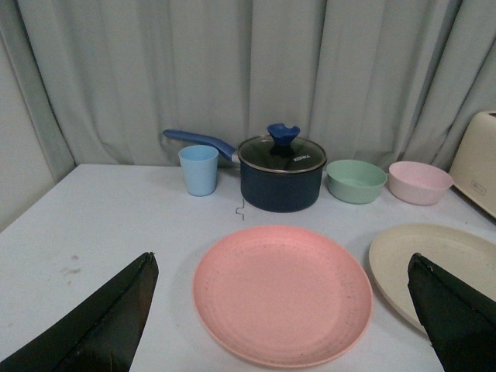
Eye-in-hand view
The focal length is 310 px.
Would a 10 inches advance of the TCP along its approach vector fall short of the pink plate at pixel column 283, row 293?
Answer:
No
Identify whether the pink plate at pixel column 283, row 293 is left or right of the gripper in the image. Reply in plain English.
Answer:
Going by the photo, right.
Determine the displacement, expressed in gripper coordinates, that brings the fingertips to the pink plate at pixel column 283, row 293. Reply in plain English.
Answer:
Shift 1.6 inches right, 10.2 inches down and 8.5 inches forward.
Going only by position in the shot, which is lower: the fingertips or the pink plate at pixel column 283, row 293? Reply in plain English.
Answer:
The pink plate at pixel column 283, row 293 is lower in the shot.
